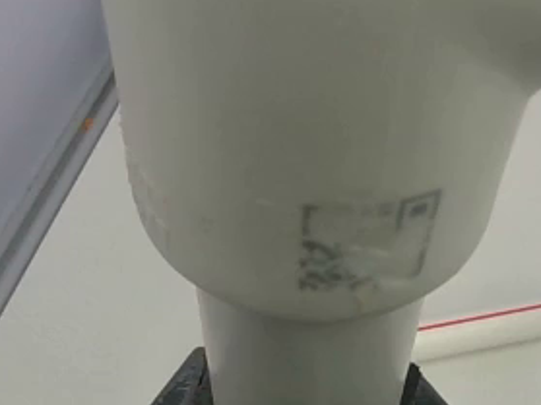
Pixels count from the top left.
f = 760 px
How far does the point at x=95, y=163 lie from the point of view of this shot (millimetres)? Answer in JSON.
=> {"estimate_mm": 586}
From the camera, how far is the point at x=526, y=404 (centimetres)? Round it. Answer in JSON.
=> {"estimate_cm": 43}
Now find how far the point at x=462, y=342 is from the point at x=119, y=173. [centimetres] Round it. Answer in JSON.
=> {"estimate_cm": 28}
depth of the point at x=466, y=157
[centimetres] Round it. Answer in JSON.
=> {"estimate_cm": 7}
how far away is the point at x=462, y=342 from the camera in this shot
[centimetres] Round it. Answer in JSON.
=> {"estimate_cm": 45}
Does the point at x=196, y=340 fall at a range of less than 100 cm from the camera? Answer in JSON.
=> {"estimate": true}
